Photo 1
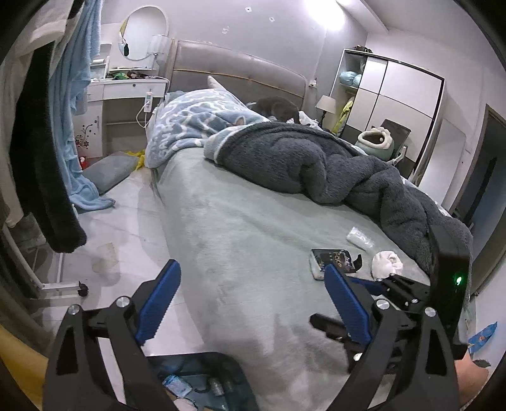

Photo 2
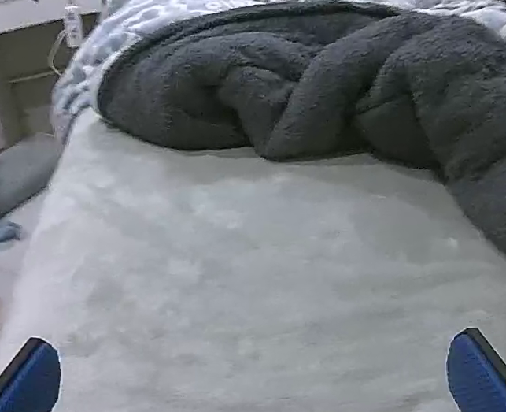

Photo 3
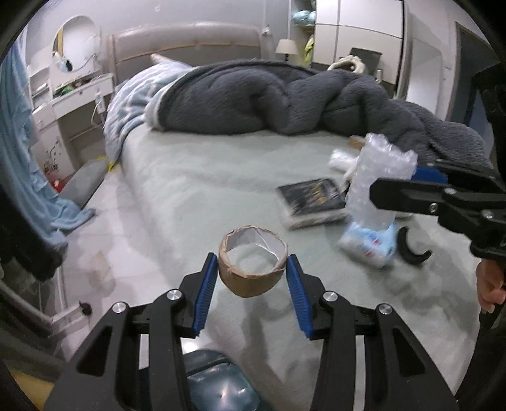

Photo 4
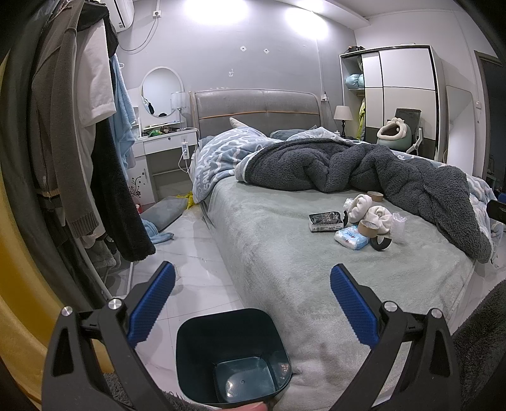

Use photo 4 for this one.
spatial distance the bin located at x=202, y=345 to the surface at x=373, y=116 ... 2.828 metres
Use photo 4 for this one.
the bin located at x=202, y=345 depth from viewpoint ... 0.420 metres
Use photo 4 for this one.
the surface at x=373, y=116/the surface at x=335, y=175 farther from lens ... the surface at x=373, y=116
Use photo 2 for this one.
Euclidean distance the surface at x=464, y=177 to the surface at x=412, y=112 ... 0.086 metres
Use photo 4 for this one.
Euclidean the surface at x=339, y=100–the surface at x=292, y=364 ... 2.952 metres
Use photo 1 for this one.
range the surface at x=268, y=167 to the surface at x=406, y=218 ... 0.407 metres
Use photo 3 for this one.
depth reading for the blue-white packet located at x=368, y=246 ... 0.158 metres
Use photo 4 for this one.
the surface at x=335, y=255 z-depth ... 0.320 metres
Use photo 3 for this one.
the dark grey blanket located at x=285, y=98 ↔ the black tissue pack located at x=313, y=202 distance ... 0.290 metres
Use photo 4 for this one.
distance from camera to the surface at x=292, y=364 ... 0.269 metres
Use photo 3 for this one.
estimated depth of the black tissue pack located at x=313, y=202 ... 0.198 metres
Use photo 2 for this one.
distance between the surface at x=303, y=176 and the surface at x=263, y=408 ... 0.307 metres
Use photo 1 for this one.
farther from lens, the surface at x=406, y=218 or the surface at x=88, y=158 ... the surface at x=88, y=158
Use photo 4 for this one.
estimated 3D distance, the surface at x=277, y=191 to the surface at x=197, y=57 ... 1.854 metres
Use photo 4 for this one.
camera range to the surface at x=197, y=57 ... 1.503 metres
